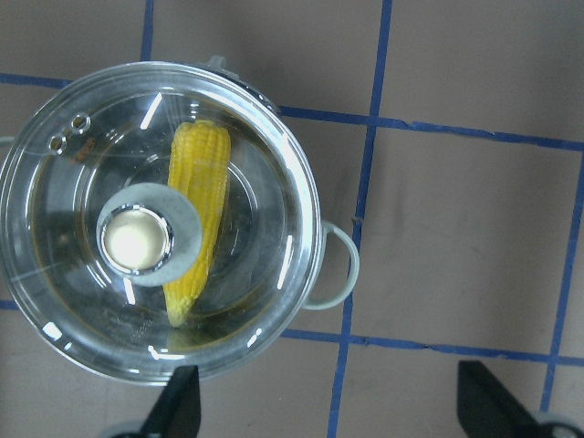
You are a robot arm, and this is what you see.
> Fingertips to the lid at column 86, row 191: how far?
about 0.297 metres
> Vertically, in the gripper's view, how far is the corn at column 202, row 145 from the jaws' center line?
up 0.099 metres
> Which way, and how far, should the hand shift sideways to be centered on the corn at column 202, row 145?
left 0.090 metres
